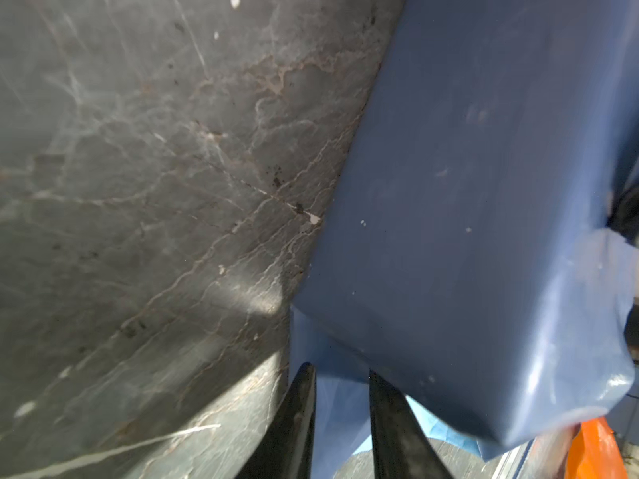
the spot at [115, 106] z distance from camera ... 2.8 in
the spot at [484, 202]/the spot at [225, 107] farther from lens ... The spot at [225, 107]
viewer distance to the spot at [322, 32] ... 3.8 in
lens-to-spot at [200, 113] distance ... 3.2 in
